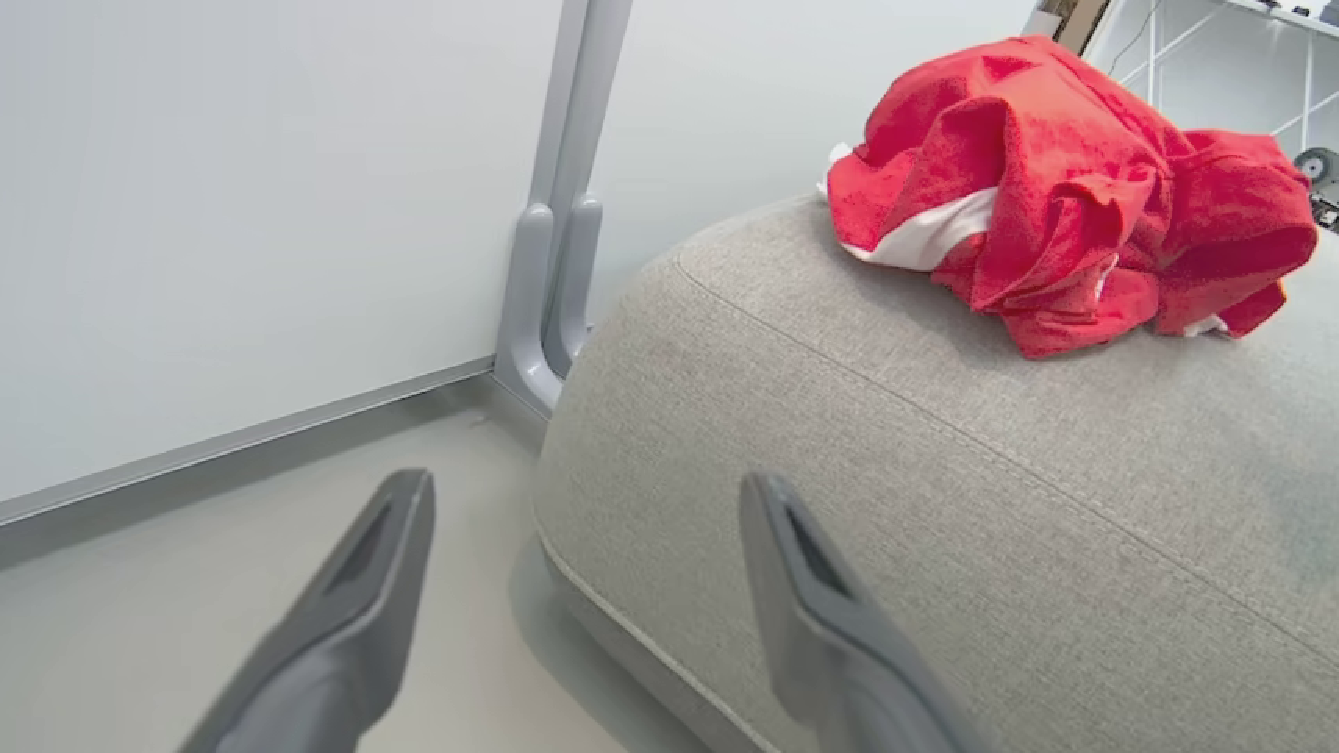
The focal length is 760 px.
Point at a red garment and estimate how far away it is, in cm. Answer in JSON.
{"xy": [1089, 222], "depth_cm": 31.9}
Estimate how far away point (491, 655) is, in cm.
58.1
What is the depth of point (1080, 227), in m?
0.322
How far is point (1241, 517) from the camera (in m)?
0.308
